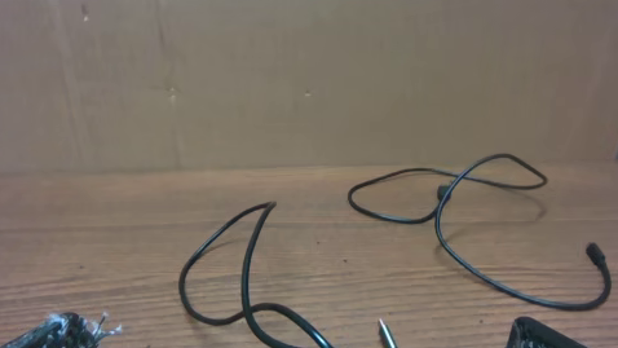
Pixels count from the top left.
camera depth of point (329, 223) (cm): 48.9
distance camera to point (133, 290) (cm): 38.6
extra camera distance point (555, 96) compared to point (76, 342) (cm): 51.8
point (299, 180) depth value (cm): 59.5
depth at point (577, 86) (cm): 60.0
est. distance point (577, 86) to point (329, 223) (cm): 41.7
